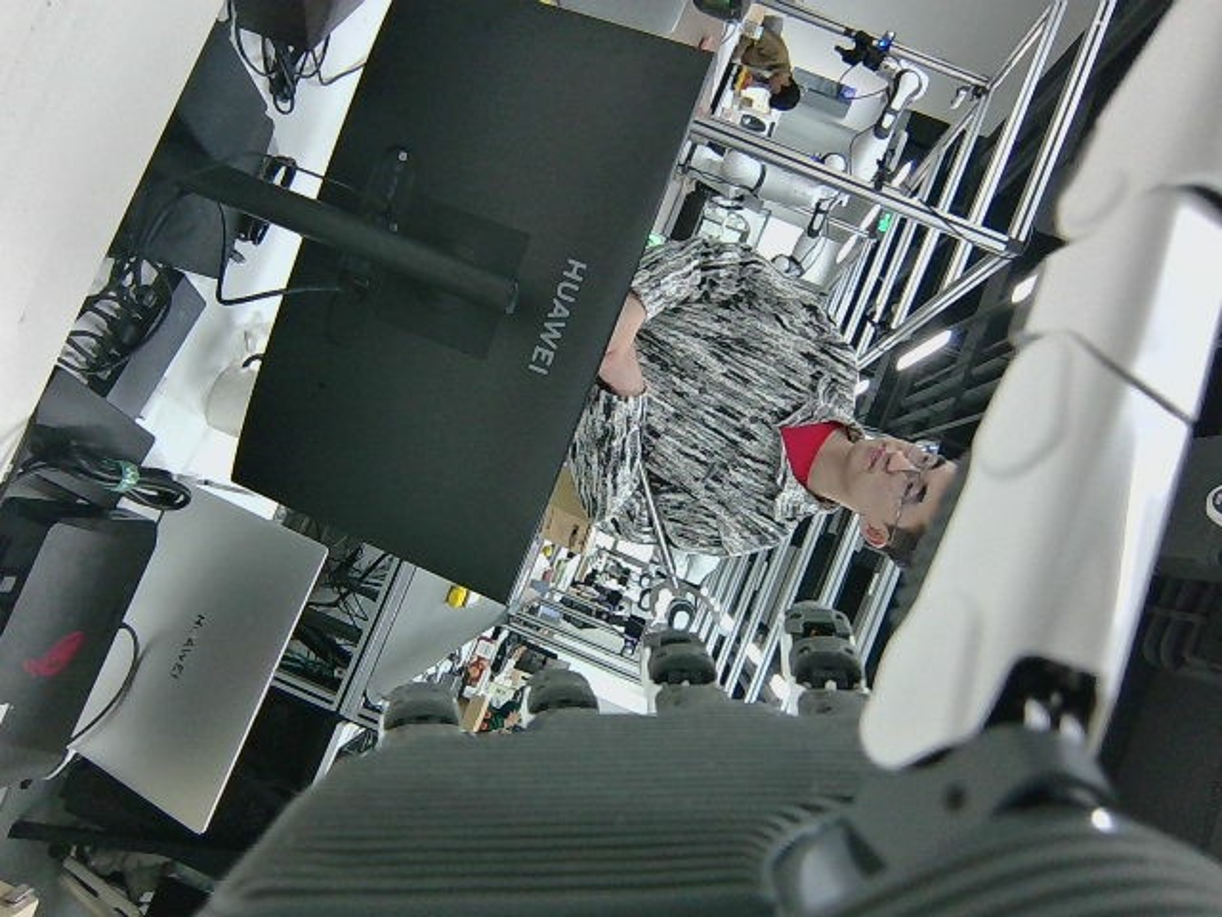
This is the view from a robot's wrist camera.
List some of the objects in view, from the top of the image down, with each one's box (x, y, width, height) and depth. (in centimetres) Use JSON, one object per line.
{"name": "black computer monitor", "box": [235, 0, 475, 602], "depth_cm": 80.1}
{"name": "black cable bundle", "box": [57, 256, 119, 132], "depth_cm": 79.2}
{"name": "black box", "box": [105, 277, 99, 141], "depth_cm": 82.7}
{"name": "black box", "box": [10, 369, 145, 139], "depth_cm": 73.2}
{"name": "black cable bundle", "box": [13, 443, 178, 69], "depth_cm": 79.2}
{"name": "silver laptop", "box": [74, 487, 253, 346], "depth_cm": 95.2}
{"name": "black box", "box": [0, 499, 157, 286], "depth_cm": 78.4}

